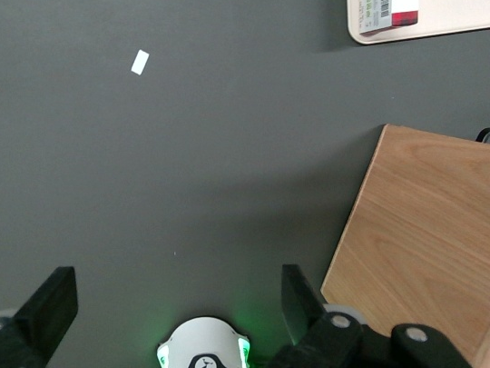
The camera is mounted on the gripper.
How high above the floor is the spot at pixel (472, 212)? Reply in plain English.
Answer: Its height is 23.7 cm.
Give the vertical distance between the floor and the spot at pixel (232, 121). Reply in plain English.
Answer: It's 0.0 cm up.
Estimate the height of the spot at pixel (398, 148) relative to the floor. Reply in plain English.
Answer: Its height is 6.0 cm.
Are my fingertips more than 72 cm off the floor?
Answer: No
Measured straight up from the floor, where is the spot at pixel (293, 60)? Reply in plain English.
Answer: Its height is 0.0 cm.
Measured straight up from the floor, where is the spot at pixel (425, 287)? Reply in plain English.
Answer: Its height is 22.3 cm.
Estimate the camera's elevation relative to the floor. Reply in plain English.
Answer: The camera is at 61.5 cm.
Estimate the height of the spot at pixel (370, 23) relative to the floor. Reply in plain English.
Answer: It's 3.4 cm up.
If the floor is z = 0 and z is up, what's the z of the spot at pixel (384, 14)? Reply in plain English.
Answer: It's 7.2 cm up.
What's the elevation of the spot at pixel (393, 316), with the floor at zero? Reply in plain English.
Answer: It's 19.9 cm up.
